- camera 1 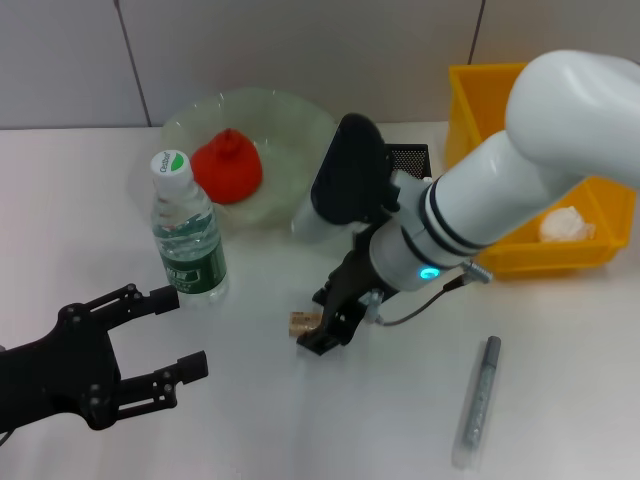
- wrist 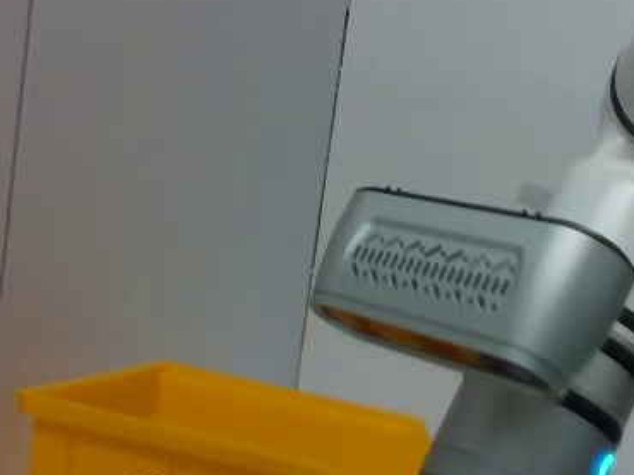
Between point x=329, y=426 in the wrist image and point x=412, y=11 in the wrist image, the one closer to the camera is point x=329, y=426 in the wrist image.
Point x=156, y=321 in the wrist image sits 76.0 centimetres from the camera.
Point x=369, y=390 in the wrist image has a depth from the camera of 96.4 centimetres.
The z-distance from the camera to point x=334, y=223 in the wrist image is 97.2 centimetres.
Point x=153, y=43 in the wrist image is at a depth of 70.7 centimetres.
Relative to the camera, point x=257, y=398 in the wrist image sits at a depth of 64.6 centimetres.
